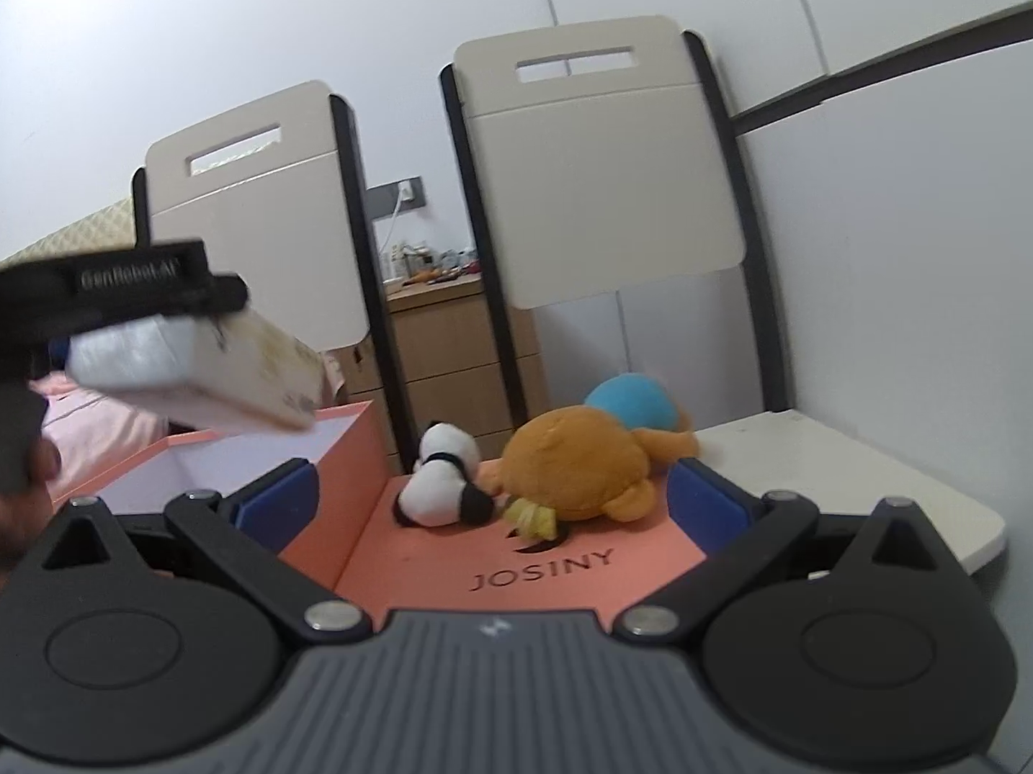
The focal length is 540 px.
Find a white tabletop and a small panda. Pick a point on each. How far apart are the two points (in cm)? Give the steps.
White tabletop: at (866, 468), depth ≈ 39.5 cm
Small panda: at (443, 479), depth ≈ 42.3 cm
Offset across the image ≈ 38.1 cm
Depth offset = 42.3 − 39.5 = 2.8 cm
Total distance = √(offset across the image² + depth offset²) = √(38.1² + 2.8²) = 38.2 cm
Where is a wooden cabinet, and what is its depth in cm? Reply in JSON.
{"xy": [454, 361], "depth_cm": 107.3}
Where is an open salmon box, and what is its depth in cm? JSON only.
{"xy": [339, 475], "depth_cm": 43.4}
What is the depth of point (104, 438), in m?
0.527
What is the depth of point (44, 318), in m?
0.141
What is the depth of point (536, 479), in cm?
37.2
